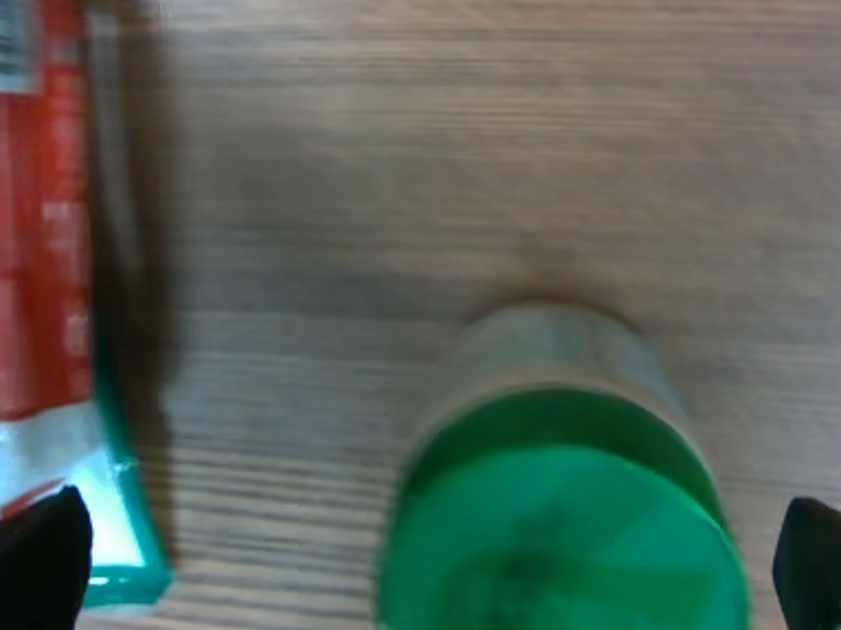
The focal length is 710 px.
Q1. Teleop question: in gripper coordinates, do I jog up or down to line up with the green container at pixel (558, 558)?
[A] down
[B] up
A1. A

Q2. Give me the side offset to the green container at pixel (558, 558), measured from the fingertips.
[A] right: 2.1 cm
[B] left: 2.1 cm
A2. A

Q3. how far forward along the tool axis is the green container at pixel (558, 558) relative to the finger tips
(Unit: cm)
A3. 1.7 cm

